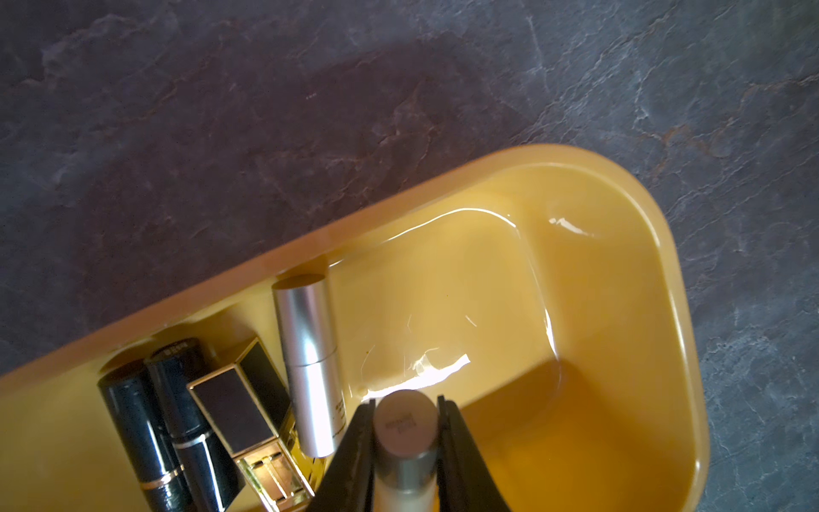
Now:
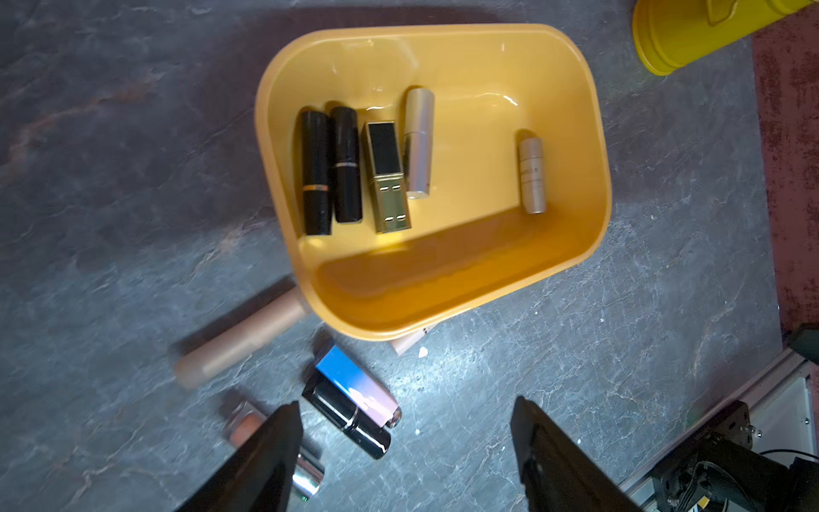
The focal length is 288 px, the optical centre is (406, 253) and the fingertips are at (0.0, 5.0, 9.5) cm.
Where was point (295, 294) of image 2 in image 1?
out of view
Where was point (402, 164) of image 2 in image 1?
[273, 423]
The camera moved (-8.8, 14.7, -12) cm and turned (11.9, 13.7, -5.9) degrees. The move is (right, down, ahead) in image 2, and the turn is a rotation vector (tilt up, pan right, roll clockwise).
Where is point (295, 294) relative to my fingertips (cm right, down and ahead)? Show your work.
In image 1: out of view, so can't triangulate
Depth ≈ 19.8 cm
Right of the camera ≈ -7.6 cm
Down from the camera ≈ 2.6 cm
Offset = (right, down, depth) - fingertips = (-7.6, 2.6, 19.8) - (0.0, 5.0, 9.5) = (-7.6, -2.4, 10.3) cm
Between the fingers? no
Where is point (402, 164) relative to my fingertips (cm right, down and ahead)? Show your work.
In image 1: (273, 423)
Lens distortion: small
Corrected for the turn = (273, 423) rotated by (-11.9, -13.7, 5.9) degrees = (111, 537)
Shift in y = 537 - 164 = 373 px
Pixels from centre = 537 - 253 = 284 px
Depth = (focal length × move down - pixels from centre × move ahead) / shift = (288 × 14.7 - 284 × (-12)) / 373 = (4233.6 - (-3408)) / 373 = 7641.6 / 373 = 20.5 cm
Right of the camera ≈ -0.3 cm
Down from the camera ≈ -6.0 cm
Offset = (right, down, depth) - fingertips = (-0.3, -6.0, 20.5) - (0.0, 5.0, 9.5) = (-0.3, -11.0, 11.0) cm
Between the fingers? no
